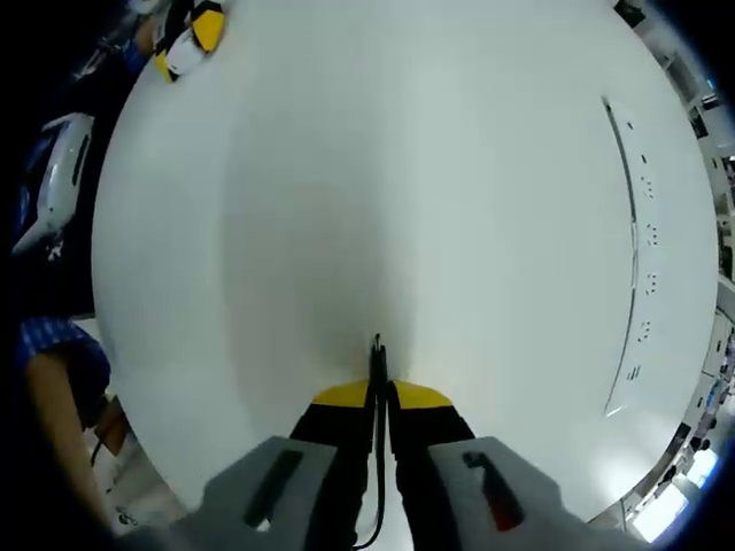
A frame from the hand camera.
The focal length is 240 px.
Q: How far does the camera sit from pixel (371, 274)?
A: It's roughly 0.120 m from the lens.
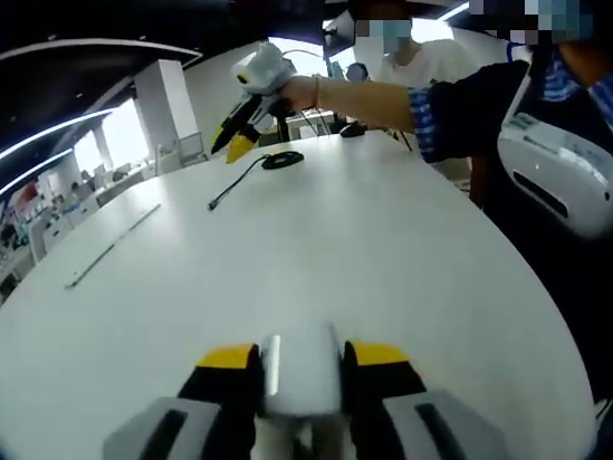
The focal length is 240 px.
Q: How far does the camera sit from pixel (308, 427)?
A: It's roughly 0.068 m from the lens.
